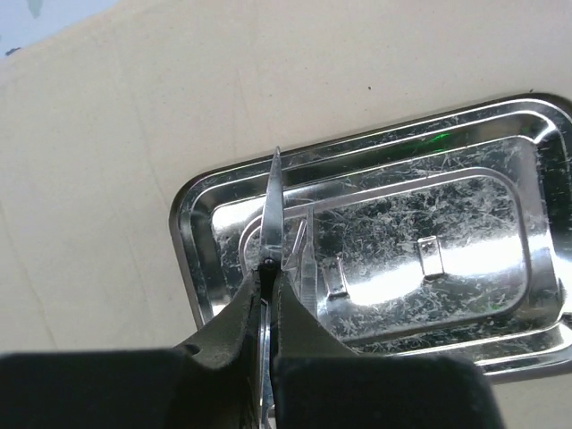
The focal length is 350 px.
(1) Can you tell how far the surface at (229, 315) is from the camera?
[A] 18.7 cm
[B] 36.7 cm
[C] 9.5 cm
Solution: [C] 9.5 cm
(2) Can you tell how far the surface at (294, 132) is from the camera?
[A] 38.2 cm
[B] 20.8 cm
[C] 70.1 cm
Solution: [B] 20.8 cm
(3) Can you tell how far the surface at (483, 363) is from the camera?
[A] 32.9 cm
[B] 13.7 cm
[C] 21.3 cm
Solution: [C] 21.3 cm
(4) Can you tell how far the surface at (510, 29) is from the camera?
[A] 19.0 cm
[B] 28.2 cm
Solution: [A] 19.0 cm
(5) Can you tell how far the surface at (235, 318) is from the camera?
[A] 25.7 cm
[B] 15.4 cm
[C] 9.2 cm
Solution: [C] 9.2 cm
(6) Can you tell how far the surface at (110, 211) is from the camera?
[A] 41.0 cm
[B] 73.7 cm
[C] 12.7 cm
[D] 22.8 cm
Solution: [D] 22.8 cm
